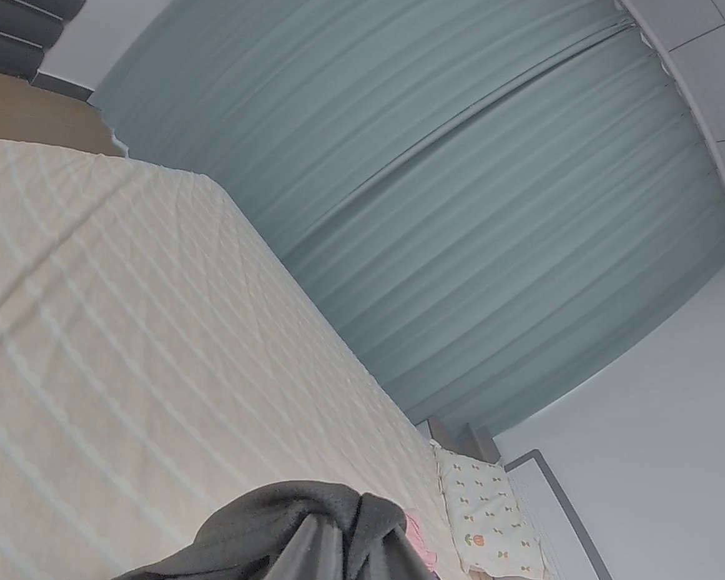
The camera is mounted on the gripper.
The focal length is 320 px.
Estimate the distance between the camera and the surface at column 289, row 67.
approximately 5.1 feet
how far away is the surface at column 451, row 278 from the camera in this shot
approximately 5.4 feet
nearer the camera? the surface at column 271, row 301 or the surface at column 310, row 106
the surface at column 271, row 301
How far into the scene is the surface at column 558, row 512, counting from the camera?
approximately 3.5 feet
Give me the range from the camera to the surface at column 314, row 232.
approximately 5.4 feet
